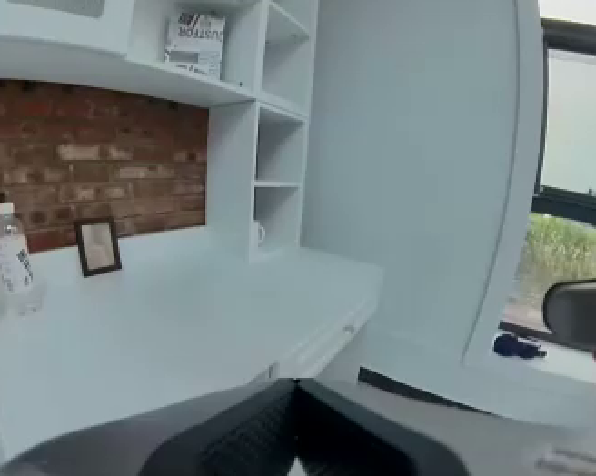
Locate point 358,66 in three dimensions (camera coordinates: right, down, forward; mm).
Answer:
(276, -763, 1089)

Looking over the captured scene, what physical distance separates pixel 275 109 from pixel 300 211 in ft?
1.32

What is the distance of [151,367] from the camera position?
1.209ft

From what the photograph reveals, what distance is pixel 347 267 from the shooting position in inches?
36.35

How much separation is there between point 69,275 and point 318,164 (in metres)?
1.08

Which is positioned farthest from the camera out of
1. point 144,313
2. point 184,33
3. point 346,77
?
point 346,77

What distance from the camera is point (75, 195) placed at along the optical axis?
0.64m

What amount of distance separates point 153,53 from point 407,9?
103.0 cm

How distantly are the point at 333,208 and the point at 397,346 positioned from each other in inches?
28.85

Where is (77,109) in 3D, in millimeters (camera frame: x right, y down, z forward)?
(-602, -354, 580)

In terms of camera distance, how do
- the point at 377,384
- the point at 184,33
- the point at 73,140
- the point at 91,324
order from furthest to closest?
1. the point at 377,384
2. the point at 184,33
3. the point at 73,140
4. the point at 91,324

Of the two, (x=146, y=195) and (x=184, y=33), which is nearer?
(x=184, y=33)

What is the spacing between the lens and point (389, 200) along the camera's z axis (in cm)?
114.2

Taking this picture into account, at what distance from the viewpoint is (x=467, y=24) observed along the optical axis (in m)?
0.83

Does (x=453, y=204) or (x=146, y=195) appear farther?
(x=453, y=204)

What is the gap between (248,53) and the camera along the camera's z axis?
0.72m

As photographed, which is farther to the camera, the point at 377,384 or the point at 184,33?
the point at 377,384

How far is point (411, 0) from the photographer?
2.982ft

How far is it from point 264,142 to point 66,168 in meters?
0.72

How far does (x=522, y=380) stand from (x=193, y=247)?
4.877 feet

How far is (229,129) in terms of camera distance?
824 millimetres

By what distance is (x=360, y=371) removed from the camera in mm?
1365

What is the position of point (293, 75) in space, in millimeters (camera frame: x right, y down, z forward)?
(-13, -625, 959)
